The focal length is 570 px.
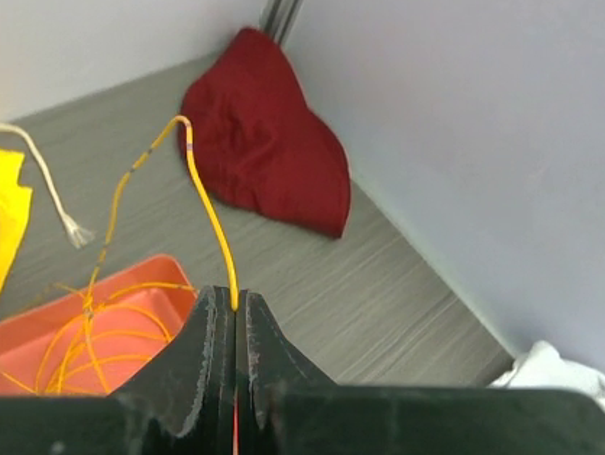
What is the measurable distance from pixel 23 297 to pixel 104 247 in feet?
0.278

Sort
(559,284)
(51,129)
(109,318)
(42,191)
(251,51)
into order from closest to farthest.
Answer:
(109,318) < (42,191) < (51,129) < (559,284) < (251,51)

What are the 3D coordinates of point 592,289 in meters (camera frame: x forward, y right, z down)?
(0.577, 0.279, 0.060)

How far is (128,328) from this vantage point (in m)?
0.479

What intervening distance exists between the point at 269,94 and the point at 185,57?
0.121 meters

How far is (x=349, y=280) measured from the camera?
23.28 inches

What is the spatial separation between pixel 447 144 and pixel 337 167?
11.8 centimetres

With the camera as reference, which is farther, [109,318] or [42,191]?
[42,191]

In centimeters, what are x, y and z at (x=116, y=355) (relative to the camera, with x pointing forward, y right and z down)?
(46.4, -15.7, 10.8)

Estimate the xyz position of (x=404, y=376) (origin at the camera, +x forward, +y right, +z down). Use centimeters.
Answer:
(55.4, 9.6, 14.2)

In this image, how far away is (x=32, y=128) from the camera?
0.551 meters

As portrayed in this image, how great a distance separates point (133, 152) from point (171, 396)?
1.759ft

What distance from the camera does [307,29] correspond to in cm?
68.9

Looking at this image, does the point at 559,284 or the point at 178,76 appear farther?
the point at 178,76

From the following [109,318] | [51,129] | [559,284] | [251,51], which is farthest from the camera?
[251,51]

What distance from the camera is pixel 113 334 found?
0.471 meters

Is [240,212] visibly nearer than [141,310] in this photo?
No

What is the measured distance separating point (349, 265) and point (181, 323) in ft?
0.629

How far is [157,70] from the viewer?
0.648 metres

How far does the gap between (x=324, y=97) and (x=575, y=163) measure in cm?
29.9

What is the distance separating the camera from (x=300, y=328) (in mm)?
542

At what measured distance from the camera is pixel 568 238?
0.571 meters

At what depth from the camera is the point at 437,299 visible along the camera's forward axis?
618 millimetres
